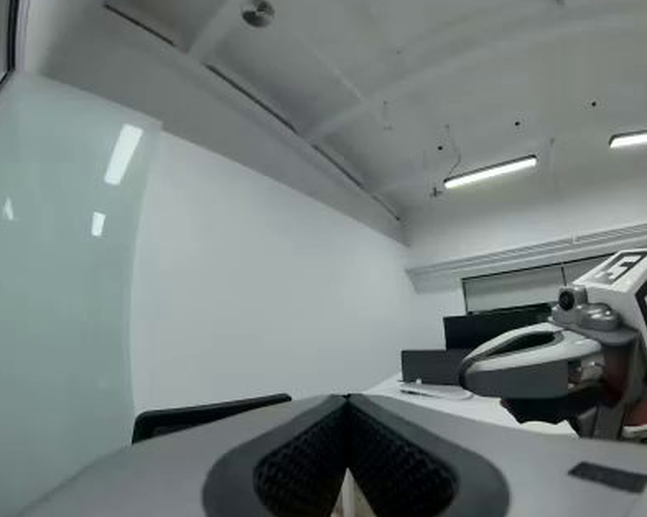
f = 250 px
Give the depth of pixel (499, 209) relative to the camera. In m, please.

3.939 metres

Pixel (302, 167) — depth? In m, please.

3.082 metres

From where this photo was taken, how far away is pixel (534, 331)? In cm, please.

16.9 centimetres

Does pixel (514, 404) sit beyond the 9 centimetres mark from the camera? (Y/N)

Y

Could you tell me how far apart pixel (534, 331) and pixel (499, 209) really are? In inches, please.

195.3 inches

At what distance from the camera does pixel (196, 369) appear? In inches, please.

57.5 inches

